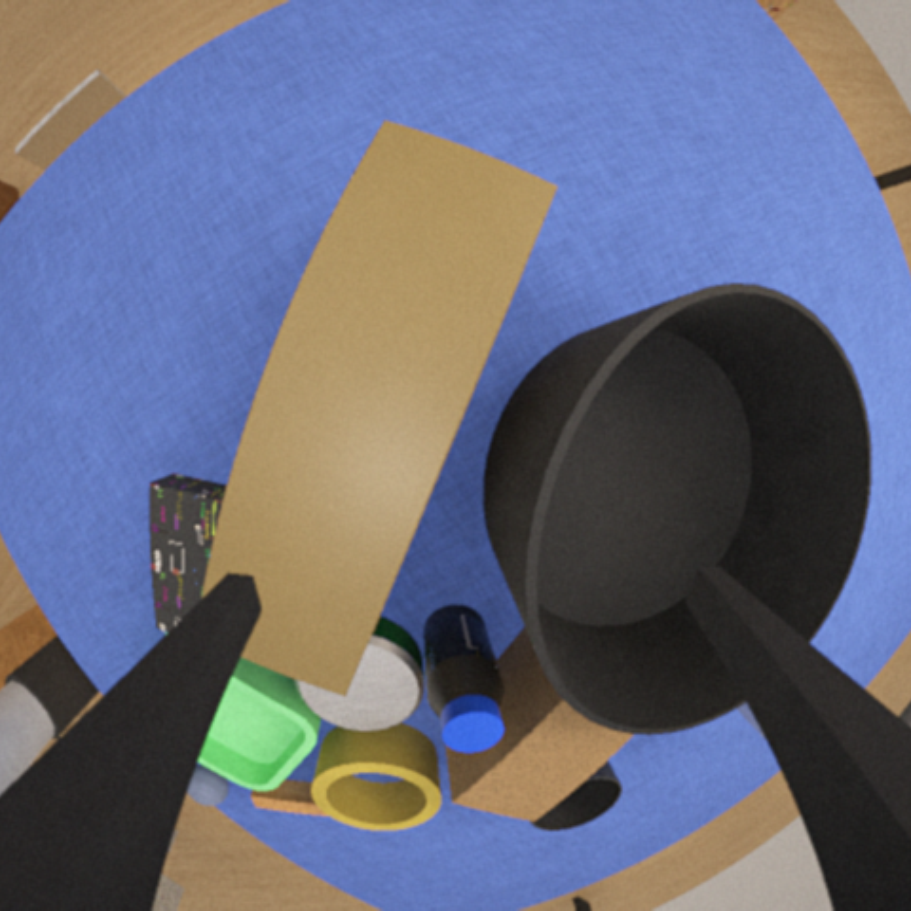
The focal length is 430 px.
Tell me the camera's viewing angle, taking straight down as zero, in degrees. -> 11
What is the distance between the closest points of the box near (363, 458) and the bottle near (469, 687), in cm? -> 4.3
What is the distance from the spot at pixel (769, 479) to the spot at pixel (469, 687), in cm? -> 25.4
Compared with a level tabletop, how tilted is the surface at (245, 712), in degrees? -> 0
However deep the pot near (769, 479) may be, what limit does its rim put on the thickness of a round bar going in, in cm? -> 21.6
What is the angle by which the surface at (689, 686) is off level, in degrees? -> 89
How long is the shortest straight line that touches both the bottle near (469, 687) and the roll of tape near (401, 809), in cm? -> 7.6
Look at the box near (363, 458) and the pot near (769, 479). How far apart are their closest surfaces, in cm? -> 3.1
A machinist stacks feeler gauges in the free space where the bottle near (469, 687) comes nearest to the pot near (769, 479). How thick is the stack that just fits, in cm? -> 2.8
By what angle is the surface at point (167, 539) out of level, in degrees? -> 0
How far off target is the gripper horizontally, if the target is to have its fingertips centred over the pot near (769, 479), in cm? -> 13.6
